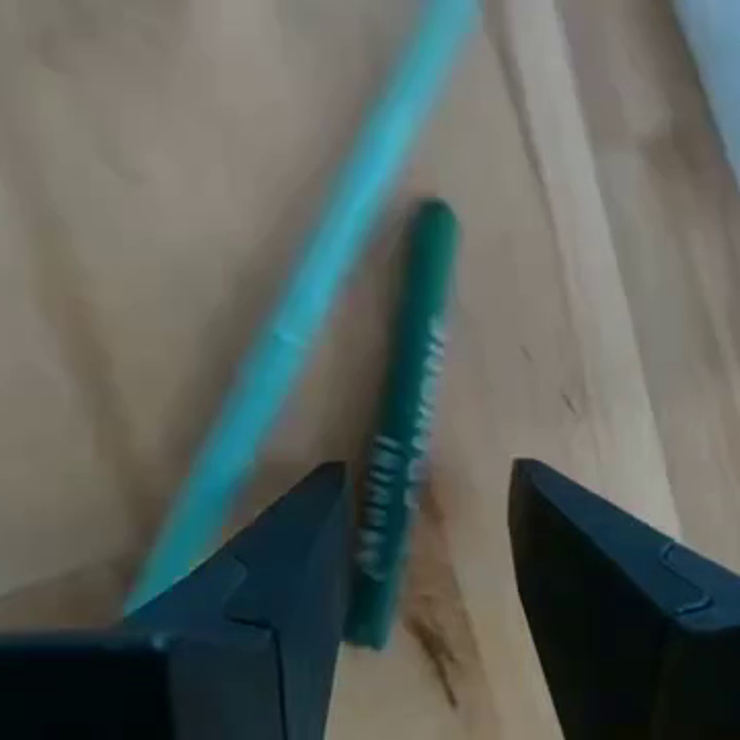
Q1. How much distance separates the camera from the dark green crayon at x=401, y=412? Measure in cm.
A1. 11.0 centimeters from the camera.

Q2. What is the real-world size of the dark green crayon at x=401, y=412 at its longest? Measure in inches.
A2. Somewhere around 3.0 inches.

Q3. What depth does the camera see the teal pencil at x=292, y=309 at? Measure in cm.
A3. 10.8 centimeters from the camera.

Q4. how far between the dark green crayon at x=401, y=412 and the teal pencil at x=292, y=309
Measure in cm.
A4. 2.4 centimeters or so.

